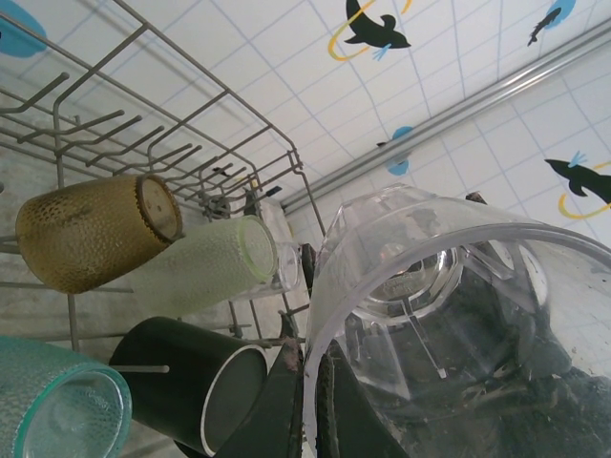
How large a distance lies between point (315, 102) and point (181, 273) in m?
0.405

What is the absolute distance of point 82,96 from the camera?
0.443m

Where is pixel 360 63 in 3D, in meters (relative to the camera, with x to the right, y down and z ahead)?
(0.085, -0.254, 0.565)

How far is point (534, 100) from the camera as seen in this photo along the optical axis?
72.6 cm

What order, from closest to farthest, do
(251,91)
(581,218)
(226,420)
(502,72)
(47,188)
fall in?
1. (226,420)
2. (47,188)
3. (251,91)
4. (581,218)
5. (502,72)

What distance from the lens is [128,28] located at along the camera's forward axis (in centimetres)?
39.3

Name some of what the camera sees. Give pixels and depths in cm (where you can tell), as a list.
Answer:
- amber cup (96, 229): 22.6 cm
- clear cup (450, 315)

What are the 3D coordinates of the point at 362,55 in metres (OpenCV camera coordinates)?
(0.086, -0.259, 0.552)

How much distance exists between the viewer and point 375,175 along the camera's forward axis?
2.775 feet

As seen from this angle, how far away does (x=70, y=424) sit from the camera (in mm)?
163

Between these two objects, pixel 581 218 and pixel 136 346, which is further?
pixel 581 218

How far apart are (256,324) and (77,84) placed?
0.359m

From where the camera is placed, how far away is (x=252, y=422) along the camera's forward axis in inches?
2.28

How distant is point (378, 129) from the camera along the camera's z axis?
2.481 feet

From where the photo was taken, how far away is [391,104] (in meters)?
0.691

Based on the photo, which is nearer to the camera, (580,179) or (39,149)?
(39,149)

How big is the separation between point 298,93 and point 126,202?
1.357ft

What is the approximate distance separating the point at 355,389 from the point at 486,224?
5.0 cm
